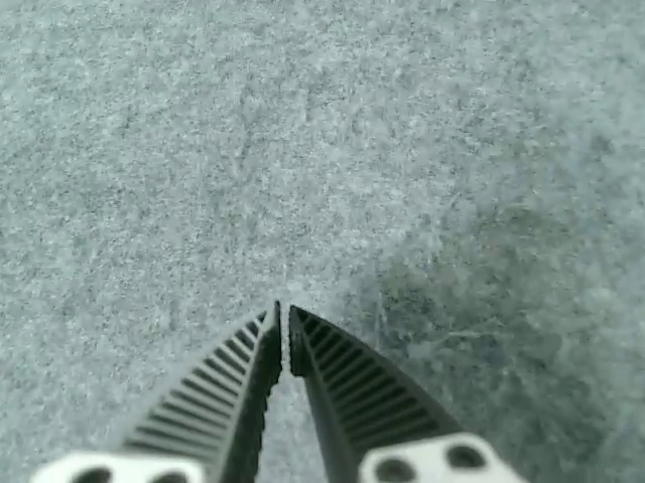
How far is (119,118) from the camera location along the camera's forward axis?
241 mm

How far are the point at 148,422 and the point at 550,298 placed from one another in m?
0.158

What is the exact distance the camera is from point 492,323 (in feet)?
0.599

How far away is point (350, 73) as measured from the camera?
0.760 ft

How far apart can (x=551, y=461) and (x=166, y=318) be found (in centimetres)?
16.3

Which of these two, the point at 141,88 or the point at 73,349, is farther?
the point at 141,88

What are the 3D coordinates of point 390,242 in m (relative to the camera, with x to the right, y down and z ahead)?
(0.030, 0.000, 0.200)

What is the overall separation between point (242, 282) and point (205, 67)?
0.122 metres

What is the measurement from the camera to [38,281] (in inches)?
8.53

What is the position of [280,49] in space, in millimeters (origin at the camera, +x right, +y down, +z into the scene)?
(-22, -103, 242)

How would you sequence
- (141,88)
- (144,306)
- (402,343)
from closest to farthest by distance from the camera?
(402,343) → (144,306) → (141,88)

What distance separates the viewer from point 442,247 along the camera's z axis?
0.642ft

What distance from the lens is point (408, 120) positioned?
0.218 meters

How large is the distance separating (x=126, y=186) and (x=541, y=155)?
0.197 meters

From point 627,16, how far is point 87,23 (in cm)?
29.1

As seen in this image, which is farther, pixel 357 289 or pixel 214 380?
pixel 357 289

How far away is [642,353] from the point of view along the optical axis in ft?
0.564

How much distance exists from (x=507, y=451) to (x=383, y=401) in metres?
0.104

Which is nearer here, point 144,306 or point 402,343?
point 402,343

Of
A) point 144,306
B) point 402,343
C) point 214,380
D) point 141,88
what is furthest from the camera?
point 141,88

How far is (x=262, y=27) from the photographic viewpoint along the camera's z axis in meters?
0.248

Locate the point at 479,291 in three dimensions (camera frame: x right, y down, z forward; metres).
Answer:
(0.065, 0.020, 0.187)

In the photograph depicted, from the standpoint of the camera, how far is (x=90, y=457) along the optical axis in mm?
72
